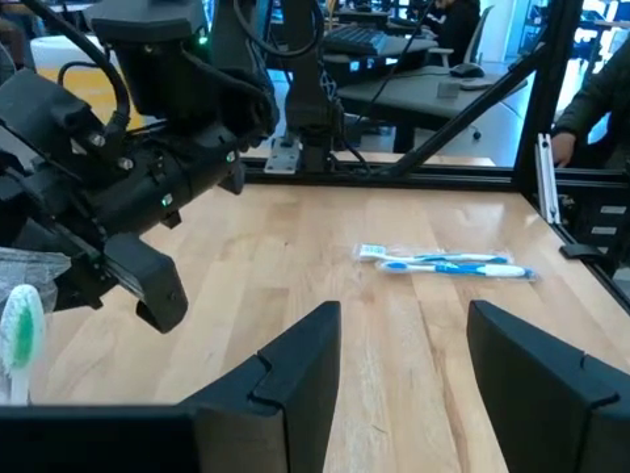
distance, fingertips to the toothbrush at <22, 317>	13 centimeters
